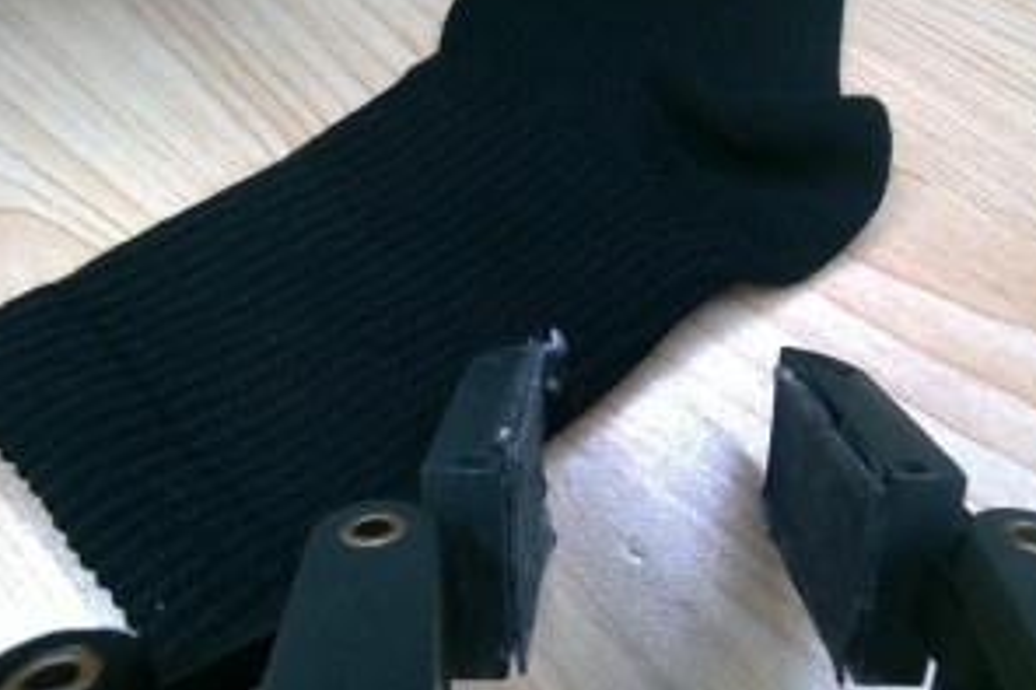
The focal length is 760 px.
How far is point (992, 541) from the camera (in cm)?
6.6
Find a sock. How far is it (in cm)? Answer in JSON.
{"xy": [204, 390], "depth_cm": 10.2}
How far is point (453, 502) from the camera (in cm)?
7.1
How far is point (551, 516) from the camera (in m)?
0.107
